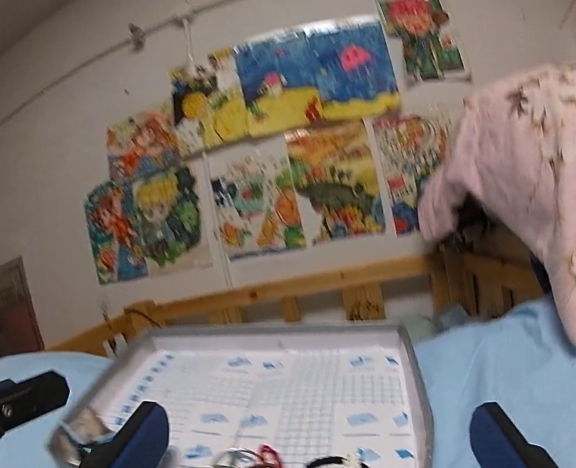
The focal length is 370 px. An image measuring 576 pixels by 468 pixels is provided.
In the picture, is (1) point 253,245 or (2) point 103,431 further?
(1) point 253,245

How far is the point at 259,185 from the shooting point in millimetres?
1172

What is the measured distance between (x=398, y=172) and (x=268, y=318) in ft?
2.015

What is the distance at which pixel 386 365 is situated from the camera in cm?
38.0

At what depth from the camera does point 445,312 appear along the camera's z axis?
3.292 ft

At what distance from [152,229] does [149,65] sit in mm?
631

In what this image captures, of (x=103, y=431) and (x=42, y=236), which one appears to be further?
(x=42, y=236)

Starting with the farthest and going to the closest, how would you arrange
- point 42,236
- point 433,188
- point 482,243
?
1. point 42,236
2. point 433,188
3. point 482,243

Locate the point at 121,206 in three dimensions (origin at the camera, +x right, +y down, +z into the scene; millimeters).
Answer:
(-613, -120, 1263)

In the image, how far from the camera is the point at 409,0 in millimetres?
1063

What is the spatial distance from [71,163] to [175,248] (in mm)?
618

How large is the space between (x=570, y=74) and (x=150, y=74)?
1298 millimetres

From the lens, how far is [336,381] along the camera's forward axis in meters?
0.362

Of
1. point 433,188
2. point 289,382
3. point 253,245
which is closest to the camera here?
point 289,382

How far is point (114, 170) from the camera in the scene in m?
1.265

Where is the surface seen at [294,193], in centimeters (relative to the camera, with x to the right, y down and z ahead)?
(2.0, -12.9, 115.4)

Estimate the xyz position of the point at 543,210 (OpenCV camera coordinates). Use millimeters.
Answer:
(296, -41, 357)

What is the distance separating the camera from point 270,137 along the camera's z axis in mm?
1161

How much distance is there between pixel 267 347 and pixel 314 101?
89.6 centimetres

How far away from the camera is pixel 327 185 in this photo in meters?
1.135

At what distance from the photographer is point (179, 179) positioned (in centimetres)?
121.8

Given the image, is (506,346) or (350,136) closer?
(506,346)

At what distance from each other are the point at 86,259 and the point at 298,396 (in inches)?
49.50
